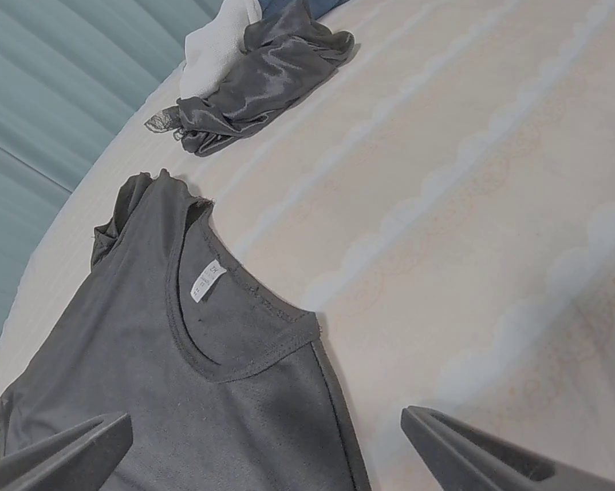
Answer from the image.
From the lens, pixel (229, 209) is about 0.242m away.
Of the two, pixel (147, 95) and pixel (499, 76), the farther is pixel (147, 95).
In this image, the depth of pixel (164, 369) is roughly 0.181m.
